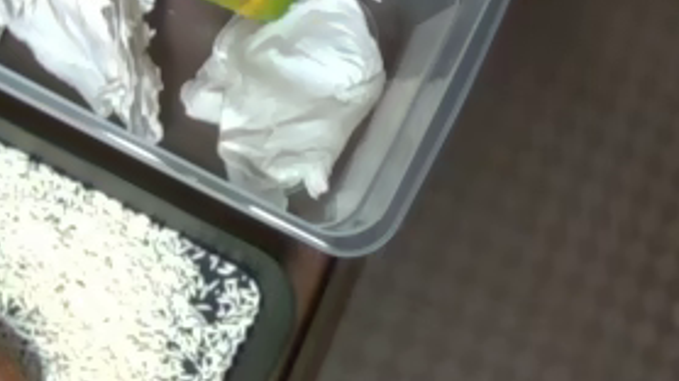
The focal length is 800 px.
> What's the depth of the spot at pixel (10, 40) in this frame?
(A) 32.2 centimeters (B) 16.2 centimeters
A
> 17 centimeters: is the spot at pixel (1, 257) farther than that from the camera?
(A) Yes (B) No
A
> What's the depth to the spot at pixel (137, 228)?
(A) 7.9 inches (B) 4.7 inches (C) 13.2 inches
C
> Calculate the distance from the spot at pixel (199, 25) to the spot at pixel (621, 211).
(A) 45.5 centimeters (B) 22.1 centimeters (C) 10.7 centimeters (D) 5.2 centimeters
B
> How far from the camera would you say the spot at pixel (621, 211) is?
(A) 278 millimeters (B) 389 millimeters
B
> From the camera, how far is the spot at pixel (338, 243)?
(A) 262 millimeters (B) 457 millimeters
A
